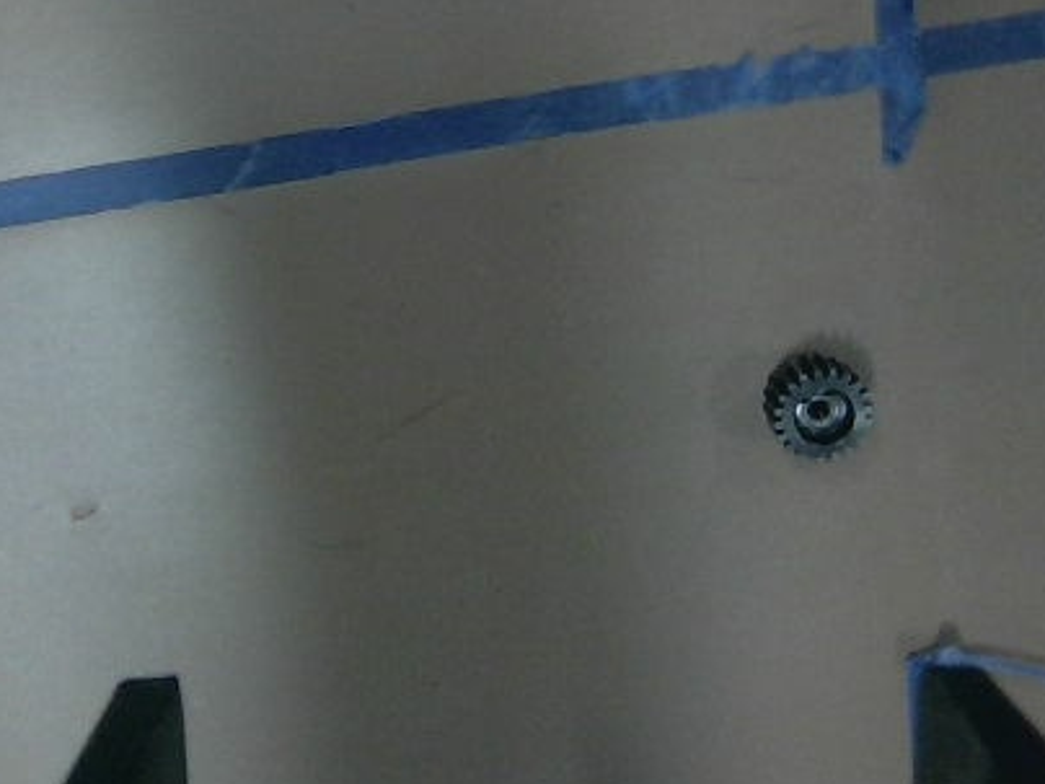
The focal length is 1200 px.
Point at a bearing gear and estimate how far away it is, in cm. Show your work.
Pixel: (818, 404)
Edge pixels: (786, 359), (846, 449)
Span in pixels = √((846 - 786)² + (449 - 359)²) = 108 px
True span ≈ 2.5 cm
Depth = focal length · true span / span in pixels = 1200 · 2.5 / 108 = 27.8 cm
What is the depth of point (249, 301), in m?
0.265
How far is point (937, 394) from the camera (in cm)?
26.8
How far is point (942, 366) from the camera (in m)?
0.267
